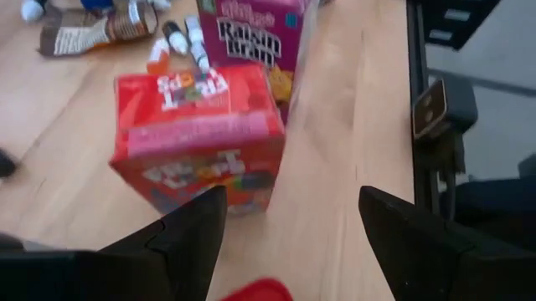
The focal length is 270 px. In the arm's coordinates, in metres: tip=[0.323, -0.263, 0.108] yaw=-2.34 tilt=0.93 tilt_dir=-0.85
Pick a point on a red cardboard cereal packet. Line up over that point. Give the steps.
Red cardboard cereal packet: at (199, 136)
Where the gripper would land: (268, 259)
Error right in the image ≈ -0.040 m
Error up in the image ≈ 0.020 m
Image right, in the arm's axes = (cos(yaw), sin(yaw)) = (cos(-2.34), sin(-2.34)) = (-0.696, -0.718)
Image up, in the arm's axes = (-sin(yaw), cos(yaw)) = (0.718, -0.696)
Move = error right × image right + error up × image up = -0.040 × (-0.696, -0.718) + 0.020 × (0.718, -0.696) = (0.042, 0.015) m
Target = tip + move = (0.323, -0.263) + (0.042, 0.015) = (0.365, -0.248) m
Length of the move = √(0.042² + 0.015²) = 0.045 m
Already lined up (within 0.02 m)? 0.045 ≥ 0.02, so no
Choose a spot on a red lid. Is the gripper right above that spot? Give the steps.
Red lid: at (263, 285)
Where the gripper would land: (268, 259)
Error right in the image ≈ -0.004 m
Error up in the image ≈ -0.018 m
Image right, in the arm's axes = (cos(yaw), sin(yaw)) = (cos(-2.34), sin(-2.34)) = (-0.696, -0.718)
Image up, in the arm's axes = (-sin(yaw), cos(yaw)) = (0.718, -0.696)
Move = error right × image right + error up × image up = -0.004 × (-0.696, -0.718) + (-0.018) × (0.718, -0.696) = (-0.010, 0.015) m
Target = tip + move = (0.323, -0.263) + (-0.010, 0.015) = (0.313, -0.248) m
Length of the move = √((-0.010)² + 0.015²) = 0.018 m
Lined up (within 0.02 m)? 0.018 < 0.02, so yes
